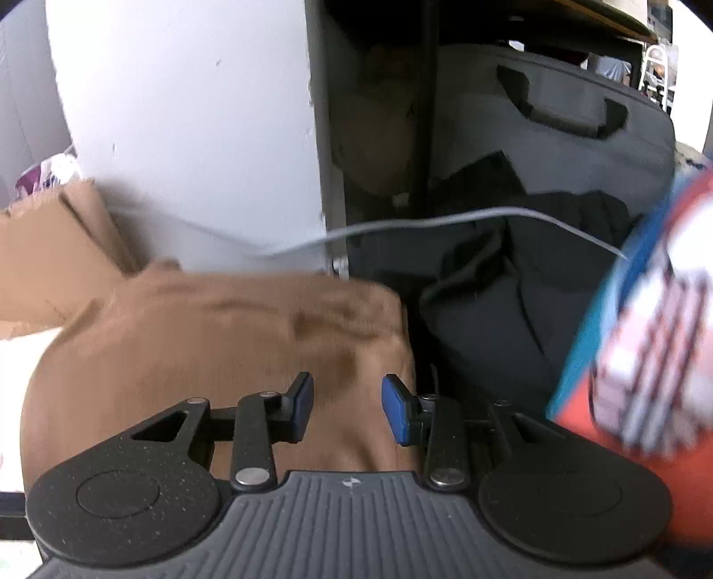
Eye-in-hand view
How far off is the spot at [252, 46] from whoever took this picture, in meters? 0.177 meters.
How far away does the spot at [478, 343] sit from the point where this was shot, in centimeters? 23.6 centimeters.
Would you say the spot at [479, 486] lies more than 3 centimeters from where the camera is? Yes.
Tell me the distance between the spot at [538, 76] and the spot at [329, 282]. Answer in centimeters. 36.3 centimeters.
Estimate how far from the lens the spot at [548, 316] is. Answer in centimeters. 21.8 centimeters.
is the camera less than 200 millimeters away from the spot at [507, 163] No.
